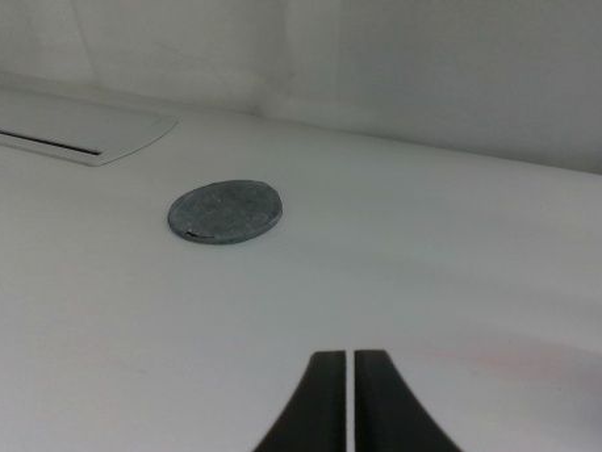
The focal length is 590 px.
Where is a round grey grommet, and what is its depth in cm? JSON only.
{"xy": [226, 212], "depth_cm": 48.0}
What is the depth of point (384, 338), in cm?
35.8
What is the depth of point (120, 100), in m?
0.710
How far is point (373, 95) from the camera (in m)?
0.584
